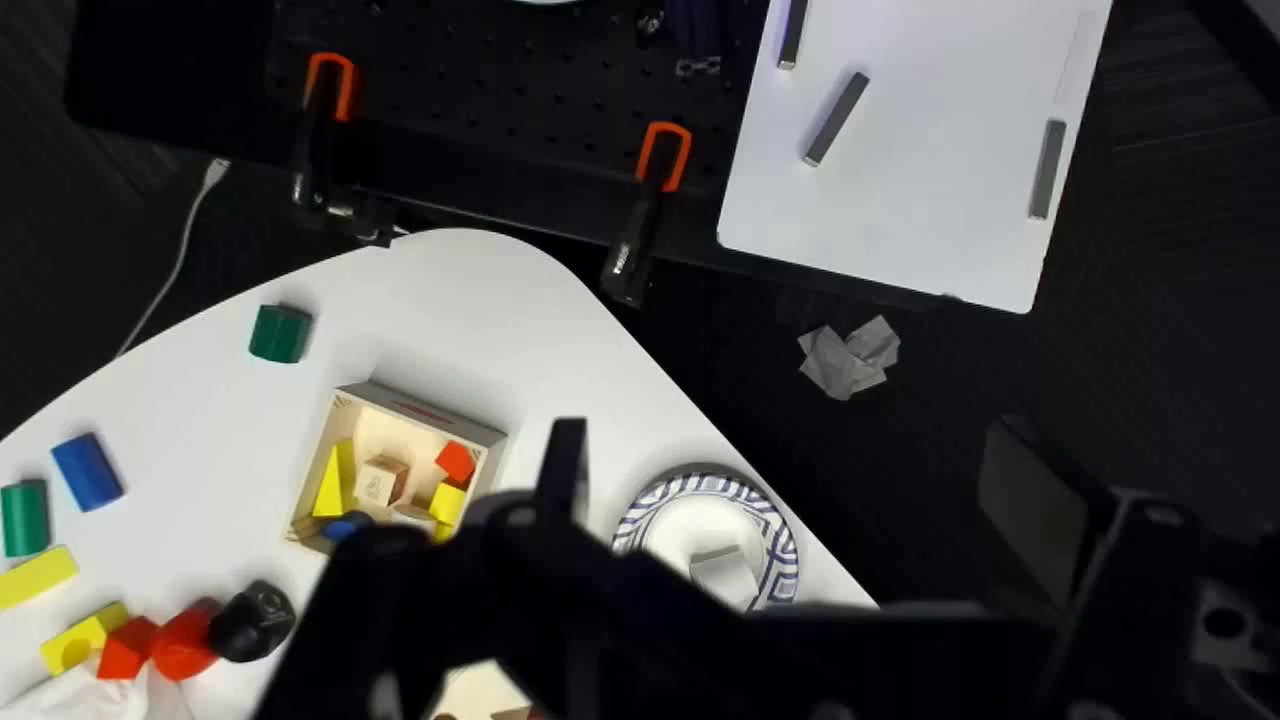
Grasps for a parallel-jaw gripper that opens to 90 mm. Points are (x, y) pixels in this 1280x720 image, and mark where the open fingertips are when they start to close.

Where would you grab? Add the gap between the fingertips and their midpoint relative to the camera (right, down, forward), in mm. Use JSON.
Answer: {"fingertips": [[275, 377], [293, 291]], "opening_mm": 74, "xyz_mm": [-302, -24, 614]}

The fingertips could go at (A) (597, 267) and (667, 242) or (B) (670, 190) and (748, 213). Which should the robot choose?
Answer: A

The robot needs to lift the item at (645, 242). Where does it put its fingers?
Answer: [[623, 206], [673, 220]]

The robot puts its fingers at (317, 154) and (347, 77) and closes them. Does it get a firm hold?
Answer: No

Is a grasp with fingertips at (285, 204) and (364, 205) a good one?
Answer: No

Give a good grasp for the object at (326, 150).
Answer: [[288, 138], [367, 154]]

